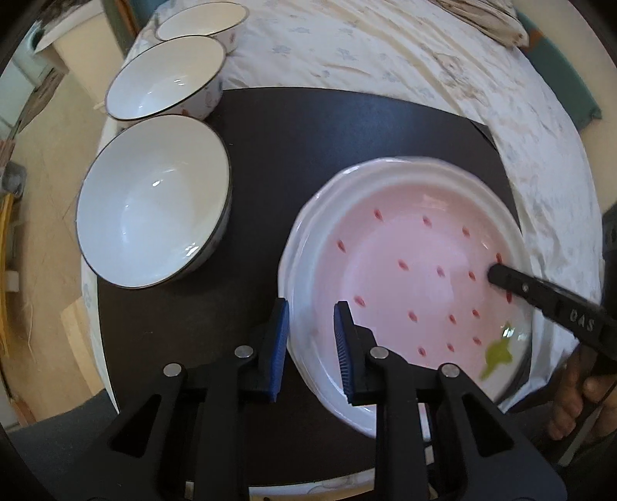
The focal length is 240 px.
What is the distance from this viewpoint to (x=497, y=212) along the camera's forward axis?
0.147 m

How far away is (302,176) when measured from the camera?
191mm

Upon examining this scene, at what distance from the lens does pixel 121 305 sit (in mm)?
146

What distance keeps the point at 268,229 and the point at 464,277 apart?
0.160 meters

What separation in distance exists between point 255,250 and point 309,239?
57mm

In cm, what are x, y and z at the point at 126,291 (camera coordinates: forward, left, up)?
(14.9, 15.0, -3.7)

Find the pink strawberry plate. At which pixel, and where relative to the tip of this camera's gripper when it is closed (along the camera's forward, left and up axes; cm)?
(408, 269), offset (2.9, -7.1, 1.9)

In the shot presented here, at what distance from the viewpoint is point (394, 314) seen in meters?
0.152

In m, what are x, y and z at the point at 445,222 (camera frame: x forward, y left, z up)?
(0.165, -0.106, 0.019)

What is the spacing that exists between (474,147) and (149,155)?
354mm

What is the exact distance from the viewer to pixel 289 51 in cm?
22.0

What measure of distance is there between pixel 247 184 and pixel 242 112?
0.262 feet

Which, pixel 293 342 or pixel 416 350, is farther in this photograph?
pixel 416 350

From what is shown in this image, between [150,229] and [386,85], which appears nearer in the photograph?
[150,229]

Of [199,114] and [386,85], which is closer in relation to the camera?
[199,114]

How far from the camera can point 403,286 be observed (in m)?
0.157

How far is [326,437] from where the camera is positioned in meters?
0.151

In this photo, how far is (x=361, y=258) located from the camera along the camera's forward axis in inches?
6.12
